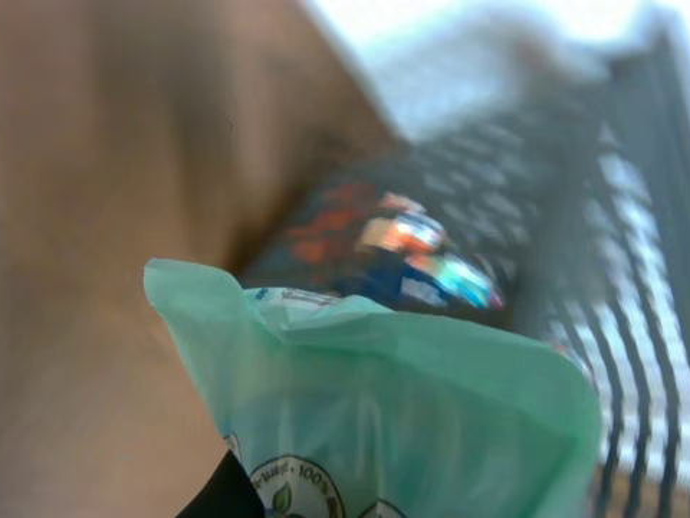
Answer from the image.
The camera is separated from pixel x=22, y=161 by 10.4 inches.
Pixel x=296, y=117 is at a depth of 16.8 inches.
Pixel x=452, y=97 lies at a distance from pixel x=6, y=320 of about 16.9 inches.
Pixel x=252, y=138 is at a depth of 15.4 inches.
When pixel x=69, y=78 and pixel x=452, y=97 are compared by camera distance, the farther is pixel x=452, y=97.
